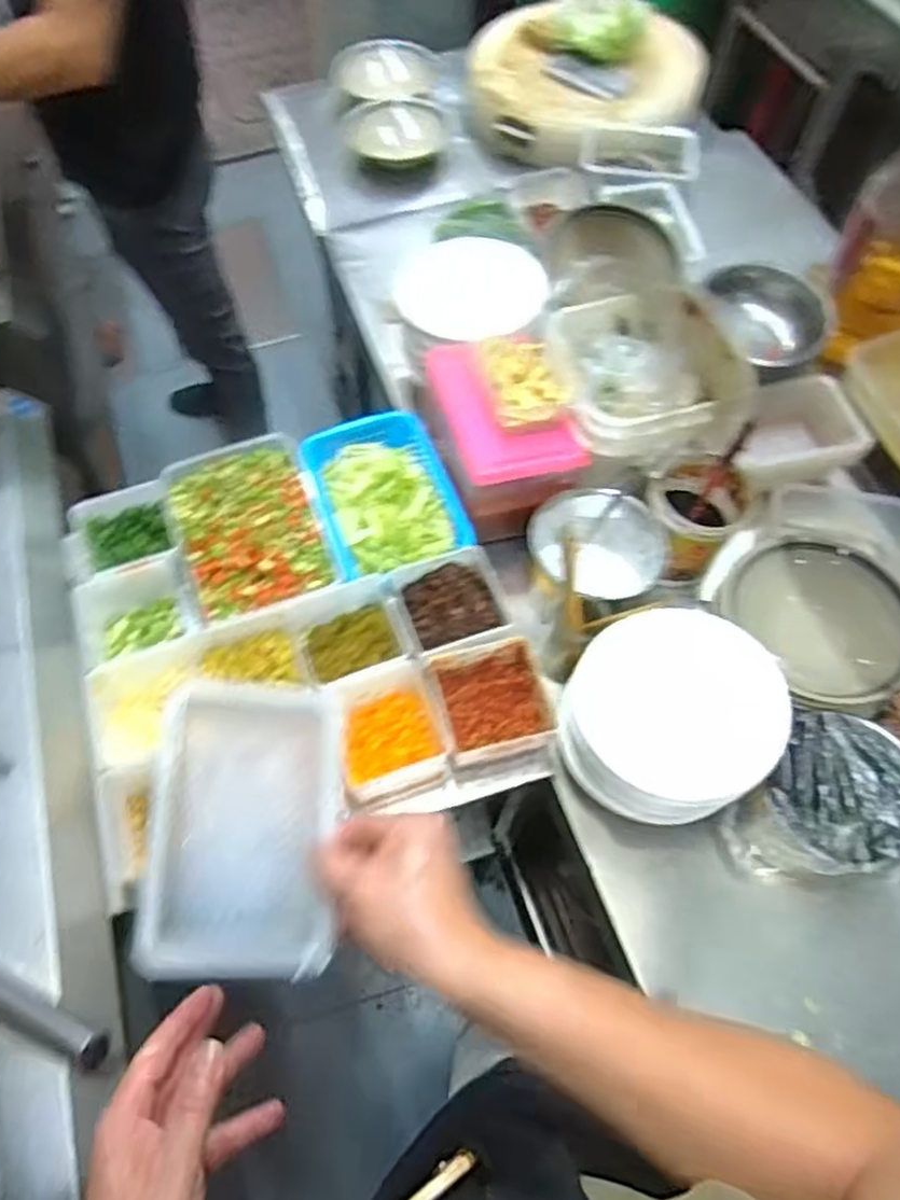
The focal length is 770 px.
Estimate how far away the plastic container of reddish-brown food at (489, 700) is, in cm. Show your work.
Edge pixels: (458, 651), (492, 775)
Physical span ≈ 14.2 cm
Span in the image = √((492 − 458)² + (775 − 651)²) = 129 px
Depth = focal length × physical span / span in the image = 770 × 14.2 / 129 = 84.8 cm
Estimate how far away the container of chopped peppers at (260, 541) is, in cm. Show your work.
Edge pixels: (216, 453), (267, 607)
Physical span ≈ 20.3 cm
Span in the image = √((267 − 216)² + (607 − 453)²) = 162 px
Depth = focal length × physical span / span in the image = 770 × 20.3 / 162 = 96.5 cm
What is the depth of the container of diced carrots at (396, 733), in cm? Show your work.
Edge pixels: (367, 671), (409, 797)
Physical span ≈ 14.5 cm
Span in the image = √((409 − 367)² + (797 − 671)²) = 133 px
Depth = focal length × physical span / span in the image = 770 × 14.5 / 133 = 83.9 cm
